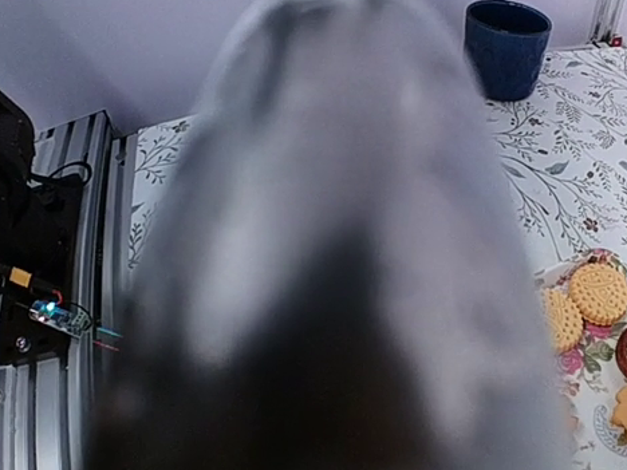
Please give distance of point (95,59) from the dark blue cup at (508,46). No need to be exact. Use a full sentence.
The direct distance between point (95,59) and the dark blue cup at (508,46) works out to 44 cm.
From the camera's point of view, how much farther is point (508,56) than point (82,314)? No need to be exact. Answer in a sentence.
The distance from the camera to point (508,56) minus the distance to point (82,314) comes out to 8 cm.
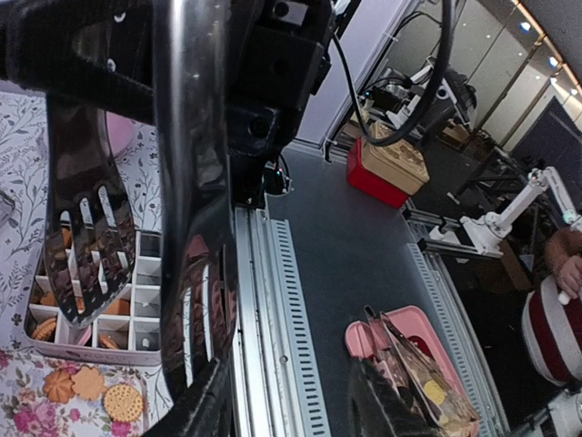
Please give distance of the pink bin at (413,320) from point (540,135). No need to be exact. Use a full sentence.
The direct distance between the pink bin at (413,320) and point (540,135) works out to 353 cm.
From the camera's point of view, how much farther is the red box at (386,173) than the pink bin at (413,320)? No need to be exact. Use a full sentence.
The distance from the camera to the red box at (386,173) minus the distance to the pink bin at (413,320) comes out to 23 cm.
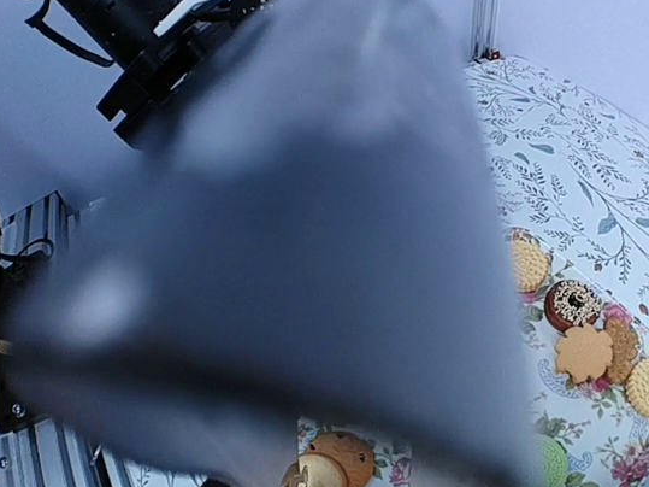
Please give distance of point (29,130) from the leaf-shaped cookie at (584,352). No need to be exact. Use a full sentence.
The direct distance between point (29,130) and the leaf-shaped cookie at (584,352) works out to 60 cm.
